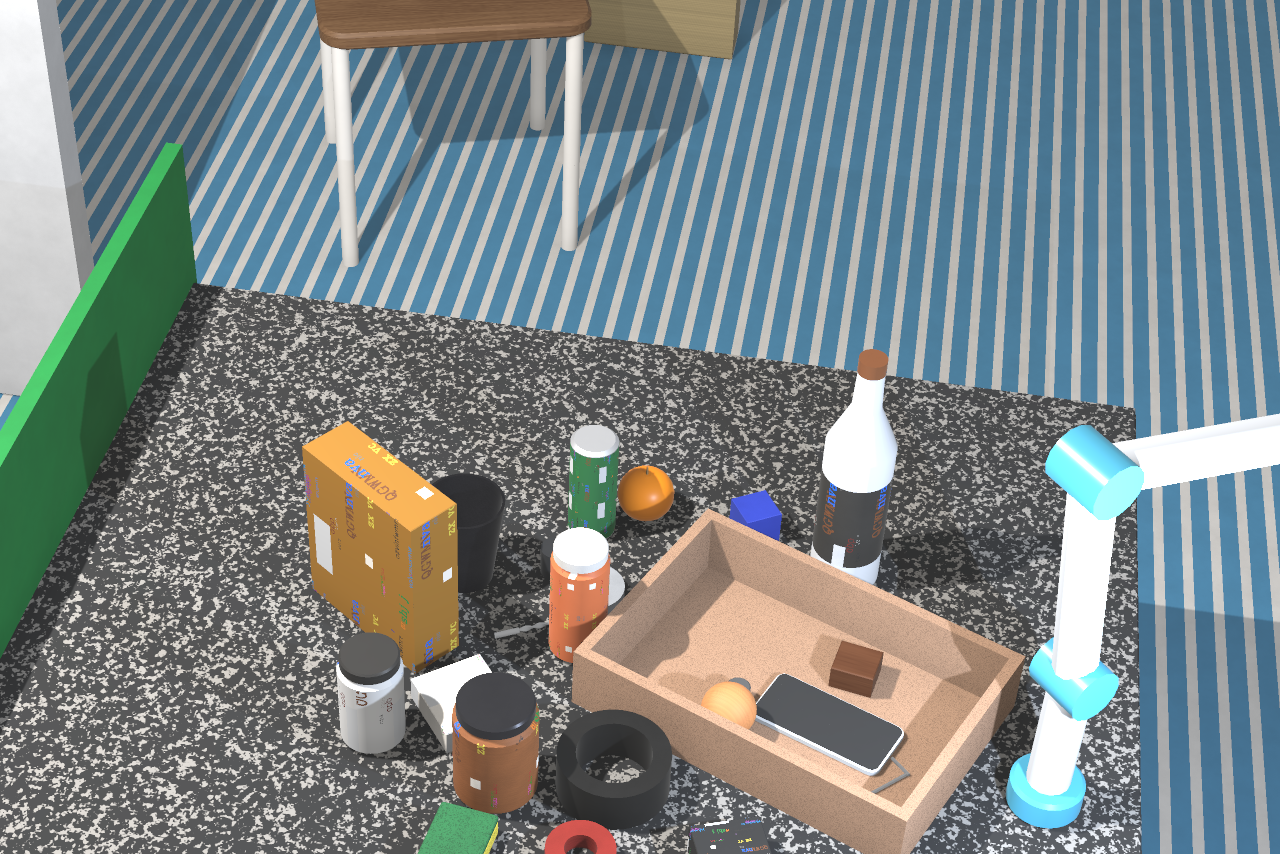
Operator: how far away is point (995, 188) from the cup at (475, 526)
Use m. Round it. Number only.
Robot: 2.0
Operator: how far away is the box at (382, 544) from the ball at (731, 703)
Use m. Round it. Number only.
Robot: 0.4
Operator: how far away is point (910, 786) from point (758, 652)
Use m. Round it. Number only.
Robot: 0.2
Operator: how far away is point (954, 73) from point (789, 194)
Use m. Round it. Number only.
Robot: 0.6
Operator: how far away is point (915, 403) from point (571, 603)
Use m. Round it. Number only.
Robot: 0.6
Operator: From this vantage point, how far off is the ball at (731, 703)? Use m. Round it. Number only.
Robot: 2.3
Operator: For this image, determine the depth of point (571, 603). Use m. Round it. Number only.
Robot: 2.3
